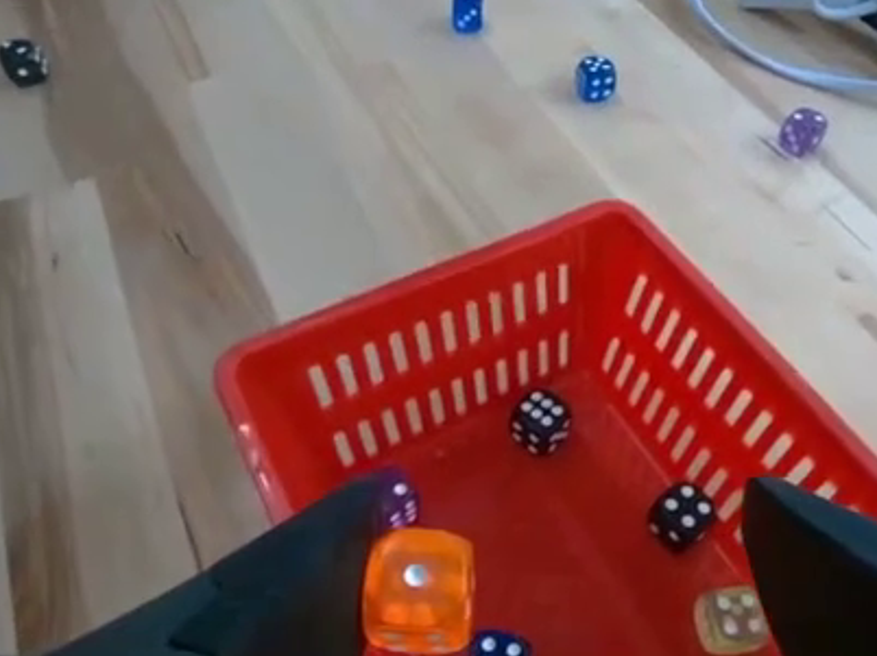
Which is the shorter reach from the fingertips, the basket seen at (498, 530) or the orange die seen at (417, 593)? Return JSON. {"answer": "orange die"}
